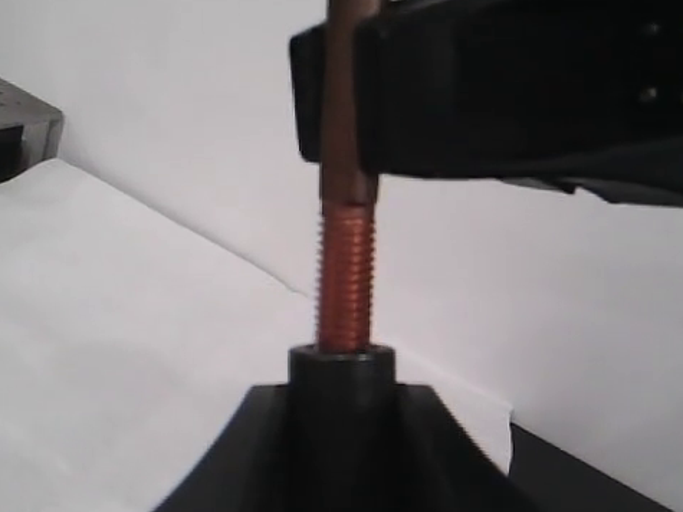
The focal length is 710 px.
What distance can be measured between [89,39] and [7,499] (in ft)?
1.612

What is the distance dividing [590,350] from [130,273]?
0.454 metres

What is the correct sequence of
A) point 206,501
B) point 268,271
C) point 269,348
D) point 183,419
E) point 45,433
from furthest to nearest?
point 268,271, point 269,348, point 183,419, point 45,433, point 206,501

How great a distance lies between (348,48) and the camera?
0.395 feet

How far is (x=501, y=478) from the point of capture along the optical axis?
87 millimetres

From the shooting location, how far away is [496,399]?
2.441 feet

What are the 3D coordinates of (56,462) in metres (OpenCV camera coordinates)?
(-0.190, 0.137, 0.476)

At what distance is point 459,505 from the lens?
0.260 ft

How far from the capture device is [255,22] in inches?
26.75

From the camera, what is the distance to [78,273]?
66.6 cm

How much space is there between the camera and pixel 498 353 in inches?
28.59

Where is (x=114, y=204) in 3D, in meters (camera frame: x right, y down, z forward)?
(-0.251, -0.057, 0.782)

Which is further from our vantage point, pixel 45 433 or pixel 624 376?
pixel 624 376

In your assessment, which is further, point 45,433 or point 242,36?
point 242,36

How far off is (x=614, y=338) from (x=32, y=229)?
0.573m

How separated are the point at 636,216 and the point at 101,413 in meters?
0.478

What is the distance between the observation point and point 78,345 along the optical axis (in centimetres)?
58.1

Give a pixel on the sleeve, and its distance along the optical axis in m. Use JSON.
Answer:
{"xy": [338, 465], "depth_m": 0.104}
